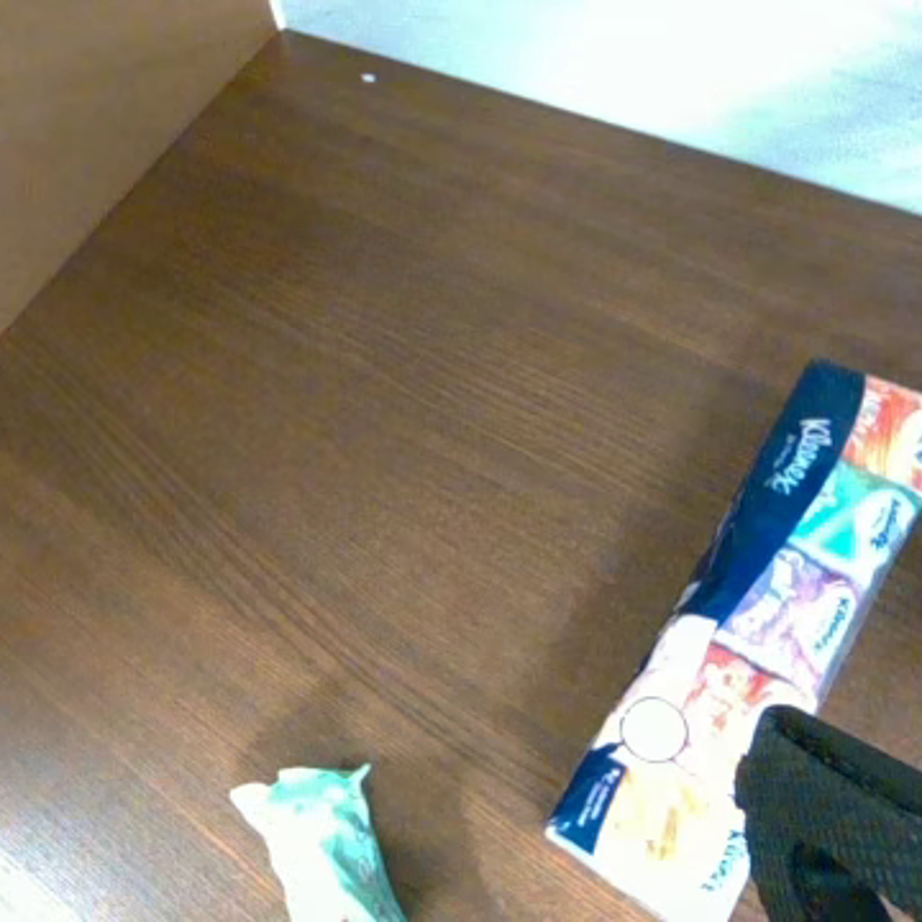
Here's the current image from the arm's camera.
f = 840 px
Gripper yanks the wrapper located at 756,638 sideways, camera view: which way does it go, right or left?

Left

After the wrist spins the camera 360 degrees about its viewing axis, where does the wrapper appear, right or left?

Right

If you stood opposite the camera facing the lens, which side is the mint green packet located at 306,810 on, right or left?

Right

